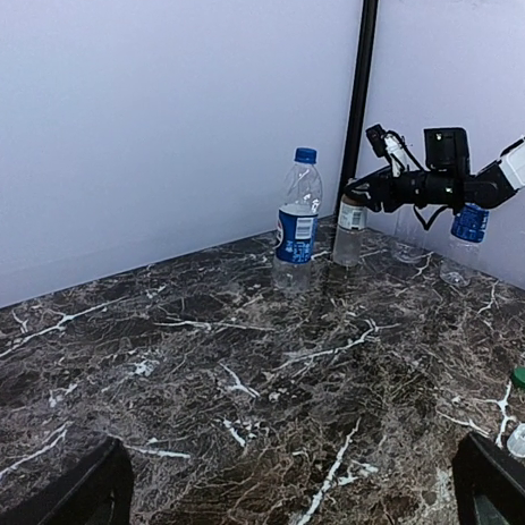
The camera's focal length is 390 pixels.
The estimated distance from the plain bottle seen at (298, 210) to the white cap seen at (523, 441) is 0.424 m.
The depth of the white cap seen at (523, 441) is 0.334 m.
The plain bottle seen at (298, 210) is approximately 0.057 m in width.
